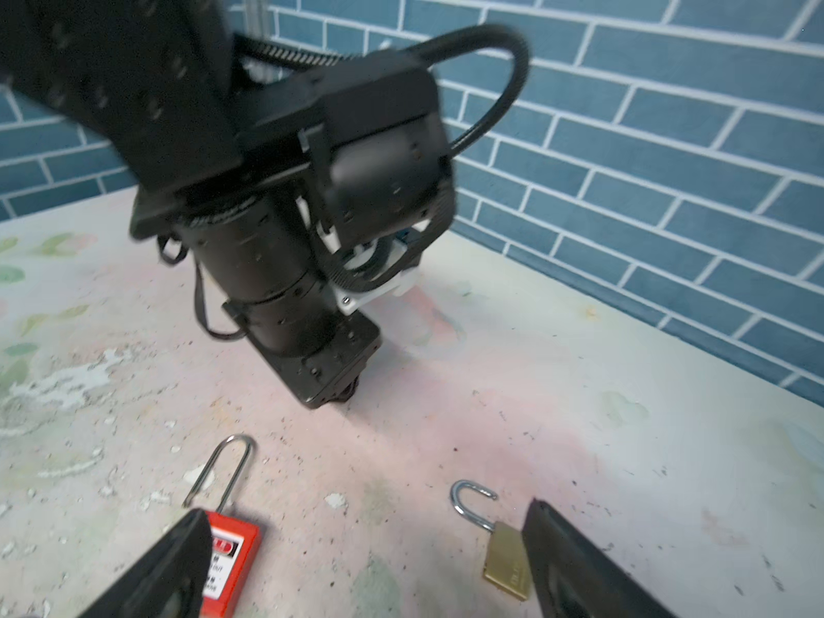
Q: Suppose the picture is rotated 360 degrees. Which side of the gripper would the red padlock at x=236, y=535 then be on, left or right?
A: left
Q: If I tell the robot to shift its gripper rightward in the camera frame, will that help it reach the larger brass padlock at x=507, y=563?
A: yes
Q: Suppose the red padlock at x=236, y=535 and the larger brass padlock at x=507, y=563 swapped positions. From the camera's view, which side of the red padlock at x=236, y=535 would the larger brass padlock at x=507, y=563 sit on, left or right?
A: left
